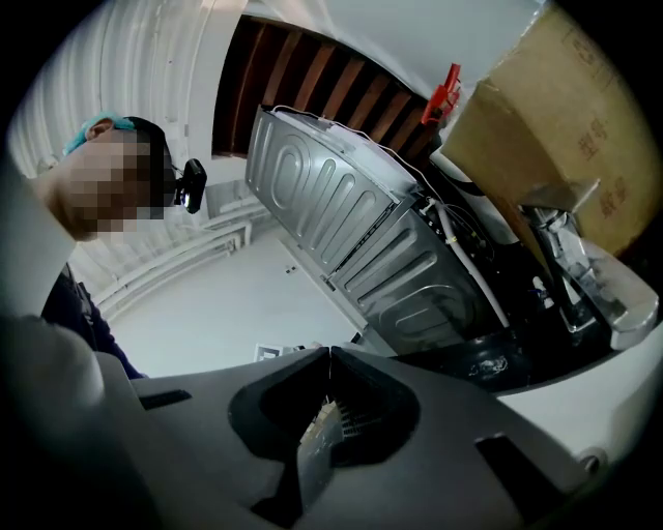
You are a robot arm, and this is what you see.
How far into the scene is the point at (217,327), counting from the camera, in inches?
60.2 inches
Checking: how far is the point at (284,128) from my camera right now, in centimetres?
51.9 centimetres
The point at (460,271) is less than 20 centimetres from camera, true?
no
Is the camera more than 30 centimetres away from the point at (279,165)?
yes
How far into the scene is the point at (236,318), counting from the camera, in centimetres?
169.2 centimetres
